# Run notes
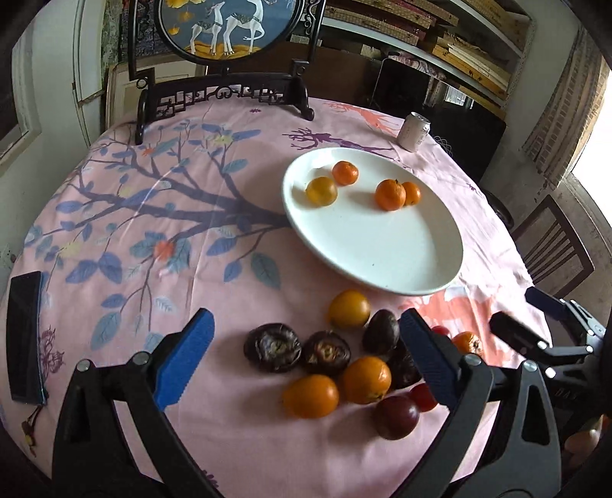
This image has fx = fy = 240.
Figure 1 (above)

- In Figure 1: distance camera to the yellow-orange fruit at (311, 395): 138 millimetres
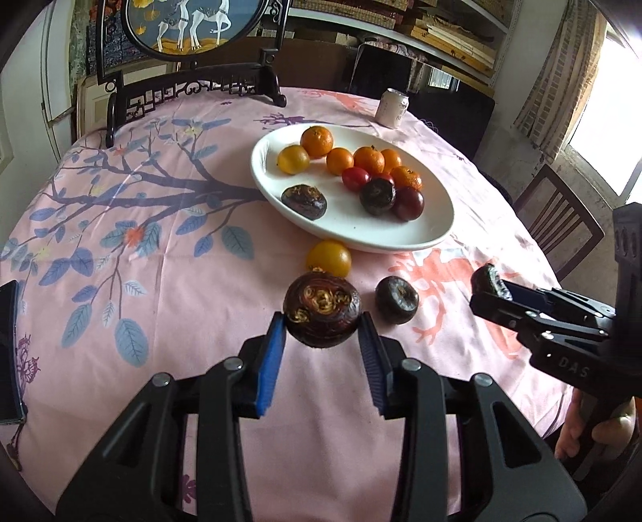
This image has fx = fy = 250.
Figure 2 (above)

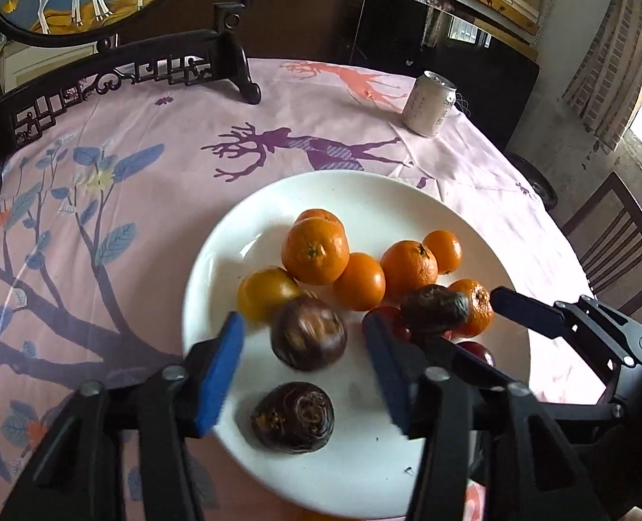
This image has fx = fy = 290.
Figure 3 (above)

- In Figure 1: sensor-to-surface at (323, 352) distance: 171 millimetres
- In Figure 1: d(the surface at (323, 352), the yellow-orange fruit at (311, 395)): 40 millimetres
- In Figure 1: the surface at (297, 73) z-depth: 447 millimetres
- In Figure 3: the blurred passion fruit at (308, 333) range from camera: 150 millimetres
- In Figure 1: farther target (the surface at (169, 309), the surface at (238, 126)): The surface at (238, 126)
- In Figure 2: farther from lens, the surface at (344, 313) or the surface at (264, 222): The surface at (264, 222)
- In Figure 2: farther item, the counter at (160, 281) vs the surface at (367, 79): The surface at (367, 79)
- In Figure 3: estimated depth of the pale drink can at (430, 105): 350 millimetres
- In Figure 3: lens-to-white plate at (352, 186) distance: 243 millimetres
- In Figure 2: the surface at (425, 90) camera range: 1037 millimetres
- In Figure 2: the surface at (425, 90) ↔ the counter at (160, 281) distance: 1442 millimetres
